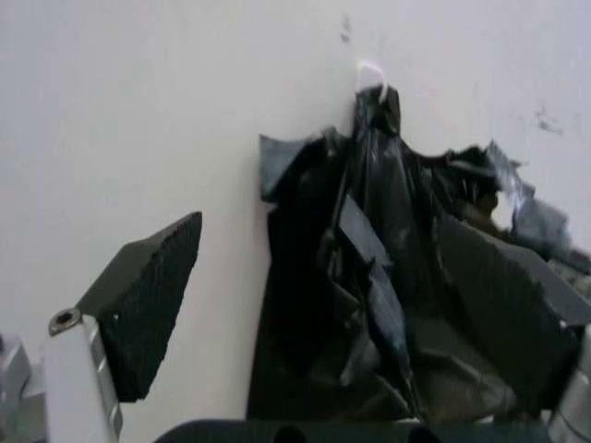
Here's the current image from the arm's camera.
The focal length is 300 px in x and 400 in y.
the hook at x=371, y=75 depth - 46.5 centimetres.
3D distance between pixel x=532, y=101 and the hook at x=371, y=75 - 47.1 centimetres.
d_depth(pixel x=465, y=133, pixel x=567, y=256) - 31.3 centimetres.
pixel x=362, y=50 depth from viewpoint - 45.5 centimetres.
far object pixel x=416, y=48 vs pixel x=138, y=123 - Pixel x=416, y=48.
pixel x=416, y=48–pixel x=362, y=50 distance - 11.7 centimetres.
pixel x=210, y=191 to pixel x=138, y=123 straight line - 9.6 centimetres.
